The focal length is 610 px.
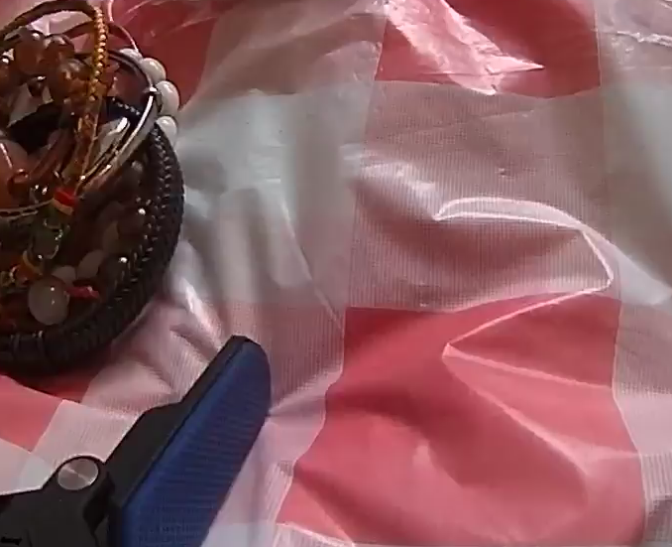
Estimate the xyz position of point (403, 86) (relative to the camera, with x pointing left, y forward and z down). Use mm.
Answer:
(-16, 142, -45)

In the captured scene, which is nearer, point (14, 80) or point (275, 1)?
point (14, 80)

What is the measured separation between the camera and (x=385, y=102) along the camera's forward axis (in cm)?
14.1

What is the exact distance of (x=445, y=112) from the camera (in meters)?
0.14

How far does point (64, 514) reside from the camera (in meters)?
0.07

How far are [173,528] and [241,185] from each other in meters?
0.08

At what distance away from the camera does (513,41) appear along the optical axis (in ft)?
0.46

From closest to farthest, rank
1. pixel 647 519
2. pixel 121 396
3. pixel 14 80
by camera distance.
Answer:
pixel 647 519
pixel 121 396
pixel 14 80

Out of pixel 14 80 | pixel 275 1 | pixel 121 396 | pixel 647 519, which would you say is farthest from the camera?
pixel 275 1

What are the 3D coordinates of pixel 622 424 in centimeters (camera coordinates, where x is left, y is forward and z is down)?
(-4.6, 9.2, 2.7)

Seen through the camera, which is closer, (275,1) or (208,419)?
(208,419)

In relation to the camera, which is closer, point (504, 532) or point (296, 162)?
point (504, 532)

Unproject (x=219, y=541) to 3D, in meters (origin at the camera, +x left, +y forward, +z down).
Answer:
(0.022, 0.097, 0.045)

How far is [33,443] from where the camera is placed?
0.368 feet

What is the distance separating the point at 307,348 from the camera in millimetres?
119

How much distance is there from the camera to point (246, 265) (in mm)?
132

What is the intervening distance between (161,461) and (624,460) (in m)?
0.07

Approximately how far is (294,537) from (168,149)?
0.09 meters

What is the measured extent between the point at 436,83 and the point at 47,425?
118 mm

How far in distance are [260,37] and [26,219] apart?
0.275 ft

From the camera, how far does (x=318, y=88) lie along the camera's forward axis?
0.488ft

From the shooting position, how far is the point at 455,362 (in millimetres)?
106
